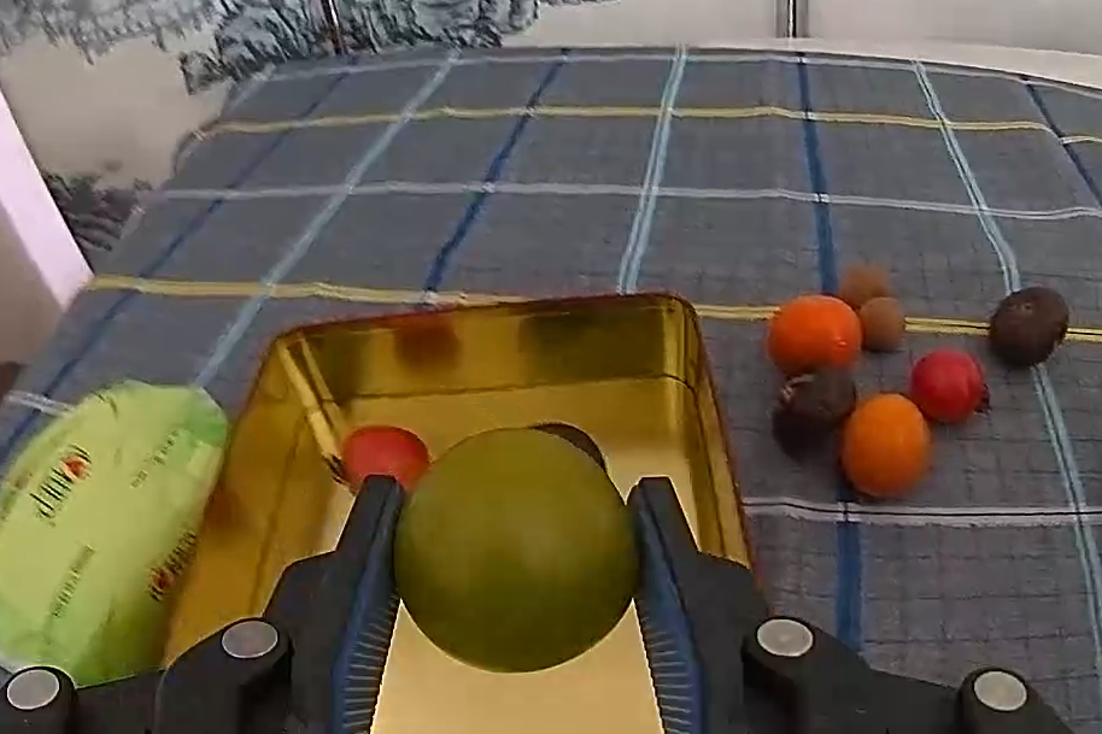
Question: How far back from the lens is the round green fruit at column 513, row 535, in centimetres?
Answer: The round green fruit at column 513, row 535 sits about 9.4 centimetres away.

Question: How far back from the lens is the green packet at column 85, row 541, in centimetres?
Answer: The green packet at column 85, row 541 sits about 22.1 centimetres away.

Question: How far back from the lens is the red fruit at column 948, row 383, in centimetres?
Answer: The red fruit at column 948, row 383 sits about 26.5 centimetres away.

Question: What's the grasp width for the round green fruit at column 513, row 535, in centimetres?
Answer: 3.4 centimetres wide.

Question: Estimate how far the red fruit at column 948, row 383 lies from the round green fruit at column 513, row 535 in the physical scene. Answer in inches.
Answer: Around 9.6 inches, point to point.

